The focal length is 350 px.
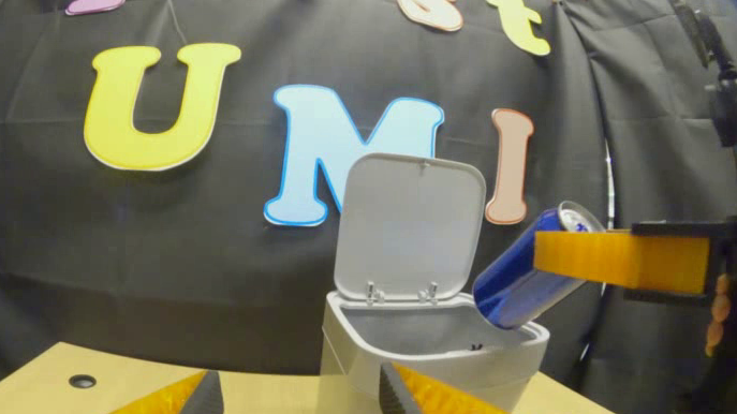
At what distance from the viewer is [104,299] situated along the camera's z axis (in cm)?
54.0

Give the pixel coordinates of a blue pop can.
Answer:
(518,282)

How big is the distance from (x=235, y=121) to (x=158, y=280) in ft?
1.315

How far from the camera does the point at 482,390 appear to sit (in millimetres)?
258

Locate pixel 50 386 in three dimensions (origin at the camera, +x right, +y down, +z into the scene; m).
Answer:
(-0.542, 0.370, 0.326)

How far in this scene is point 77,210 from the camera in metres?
0.519

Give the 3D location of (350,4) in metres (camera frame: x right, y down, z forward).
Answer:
(-0.014, -0.557, 0.703)

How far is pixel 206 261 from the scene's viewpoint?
23.89 inches

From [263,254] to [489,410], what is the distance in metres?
0.598

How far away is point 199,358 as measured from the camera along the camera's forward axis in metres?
0.605

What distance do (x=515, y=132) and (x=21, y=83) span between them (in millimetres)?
1260

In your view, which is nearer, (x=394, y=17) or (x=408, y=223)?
(x=408, y=223)

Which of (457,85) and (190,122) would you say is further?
(457,85)

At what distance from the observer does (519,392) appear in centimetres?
28.1

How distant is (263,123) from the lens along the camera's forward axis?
25.30 inches

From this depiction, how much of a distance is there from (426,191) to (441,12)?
677 mm

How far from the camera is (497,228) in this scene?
0.810 m

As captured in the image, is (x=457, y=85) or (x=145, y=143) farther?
(x=457, y=85)
